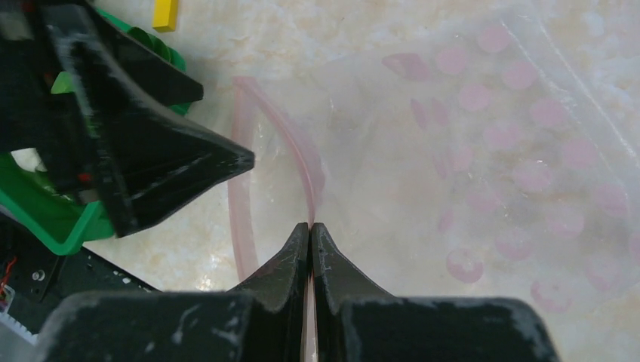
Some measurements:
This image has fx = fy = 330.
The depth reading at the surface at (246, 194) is 360 millimeters.
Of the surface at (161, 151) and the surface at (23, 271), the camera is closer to the surface at (161, 151).
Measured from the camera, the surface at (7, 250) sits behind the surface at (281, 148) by 61 millimeters.
